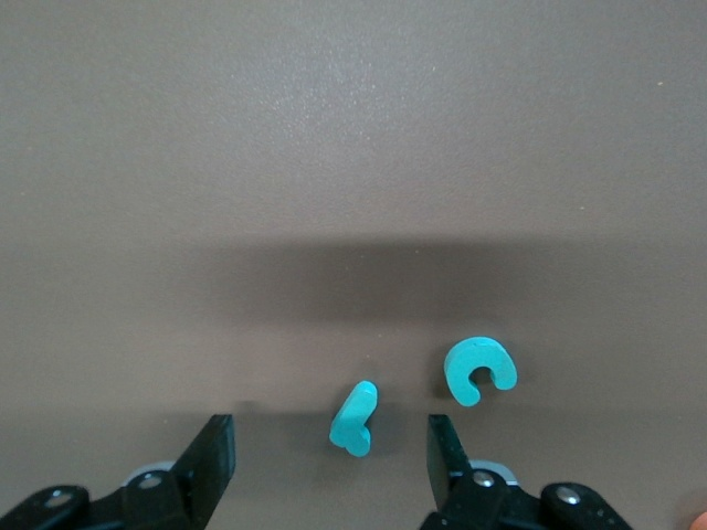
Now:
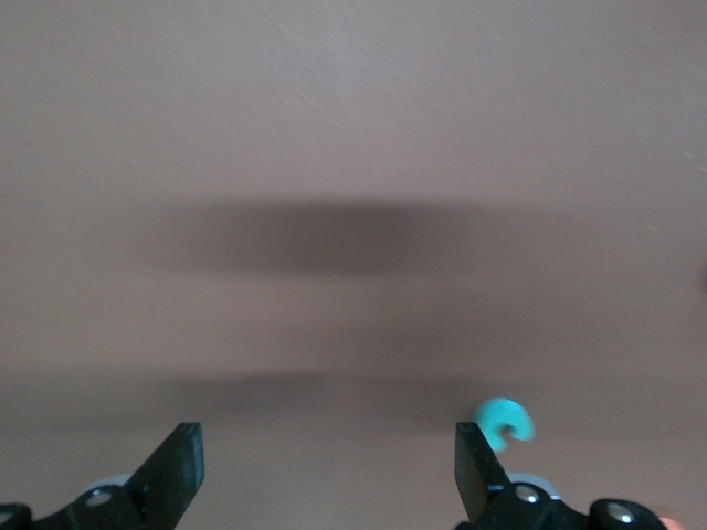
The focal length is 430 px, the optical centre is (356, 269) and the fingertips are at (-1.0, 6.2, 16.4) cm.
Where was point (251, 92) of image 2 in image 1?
out of view
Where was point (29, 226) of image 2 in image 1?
out of view
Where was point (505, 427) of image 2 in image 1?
[481, 371]
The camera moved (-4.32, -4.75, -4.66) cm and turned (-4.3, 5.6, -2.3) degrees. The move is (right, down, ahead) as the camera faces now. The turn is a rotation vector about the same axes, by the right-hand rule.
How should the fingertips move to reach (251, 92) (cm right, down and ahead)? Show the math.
Match in image 1: out of view, so can't triangulate
Depth ~ 16.7 cm
Right of the camera = (x - centre x) * depth / focal length = (251 - 356) * 16.7 / 430 = -4.1 cm
Down from the camera = (y - centre y) * depth / focal length = (92 - 269) * 16.7 / 430 = -6.9 cm
From the fingertips = (right, down, depth) - fingertips = (-4.1, -6.9, 16.7) - (-1.0, 6.2, 16.4) = (-3.1, -13.1, 0.3) cm
Would the fingertips close on that exact spot? no
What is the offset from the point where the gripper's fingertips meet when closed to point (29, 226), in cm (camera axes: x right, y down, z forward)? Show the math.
Match in image 1: out of view, so can't triangulate
Depth ~ 17.7 cm
Right of the camera ~ -13.7 cm
Down from the camera ~ -1.8 cm
From the fingertips = (right, down, depth) - fingertips = (-13.7, -1.8, 17.7) - (-1.0, 6.2, 16.4) = (-12.7, -8.0, 1.3) cm
Would the fingertips close on that exact spot? no
